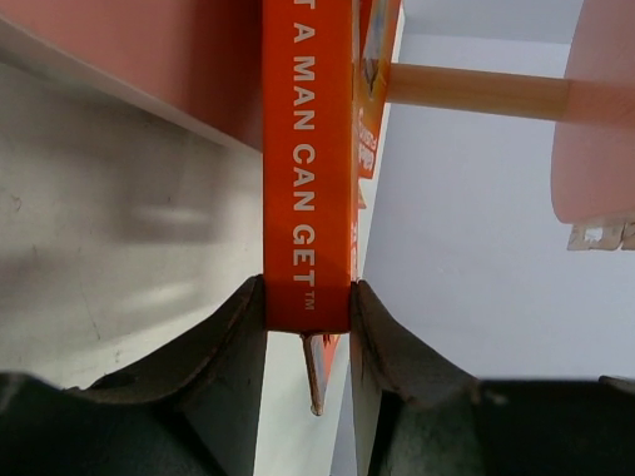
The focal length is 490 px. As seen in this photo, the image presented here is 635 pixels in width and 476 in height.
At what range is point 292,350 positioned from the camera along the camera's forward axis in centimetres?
43.9

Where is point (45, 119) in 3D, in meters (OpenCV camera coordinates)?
(-0.080, -0.035, 0.144)

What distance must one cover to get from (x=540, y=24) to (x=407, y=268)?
394 millimetres

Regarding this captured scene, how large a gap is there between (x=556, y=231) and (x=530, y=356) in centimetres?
19.1

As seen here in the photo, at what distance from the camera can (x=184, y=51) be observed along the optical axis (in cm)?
15.7

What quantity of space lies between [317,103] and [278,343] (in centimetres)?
29.6

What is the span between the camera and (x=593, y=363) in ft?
2.31

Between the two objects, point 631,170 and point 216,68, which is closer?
point 216,68

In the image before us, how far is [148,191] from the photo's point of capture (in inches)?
7.80

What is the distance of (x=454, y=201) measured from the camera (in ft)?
2.48

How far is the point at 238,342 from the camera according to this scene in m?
0.10

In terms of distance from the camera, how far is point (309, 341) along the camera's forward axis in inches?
5.53

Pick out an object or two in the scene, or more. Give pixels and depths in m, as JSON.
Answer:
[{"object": "wooden shelf post", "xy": [481, 90], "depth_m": 0.340}, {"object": "bottom board", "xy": [143, 11], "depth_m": 0.136}]

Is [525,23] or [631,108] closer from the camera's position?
[631,108]

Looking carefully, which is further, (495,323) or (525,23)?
(495,323)

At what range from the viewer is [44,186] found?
0.15 m

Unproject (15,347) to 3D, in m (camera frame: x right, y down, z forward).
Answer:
(-0.090, 0.033, 0.148)

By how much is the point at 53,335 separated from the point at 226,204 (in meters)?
0.12
